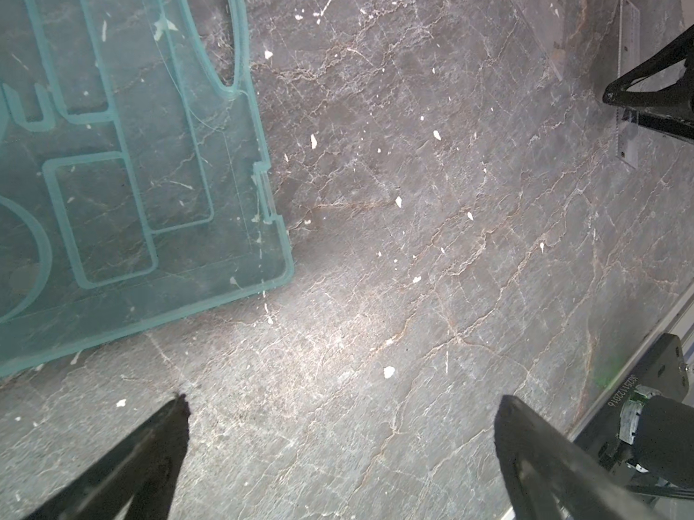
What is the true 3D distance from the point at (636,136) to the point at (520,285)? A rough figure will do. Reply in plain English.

Straight line: 20 centimeters.

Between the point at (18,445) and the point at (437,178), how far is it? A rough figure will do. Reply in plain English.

I'd say 23 centimeters.

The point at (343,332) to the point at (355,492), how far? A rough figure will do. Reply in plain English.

approx 9 centimeters

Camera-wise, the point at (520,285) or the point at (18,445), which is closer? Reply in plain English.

That's the point at (18,445).

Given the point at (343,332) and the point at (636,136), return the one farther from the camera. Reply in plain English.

The point at (636,136), it's more distant.

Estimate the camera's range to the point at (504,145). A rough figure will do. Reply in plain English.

Roughly 22 centimeters from the viewpoint.

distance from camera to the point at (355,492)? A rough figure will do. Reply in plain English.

19 centimeters or so.

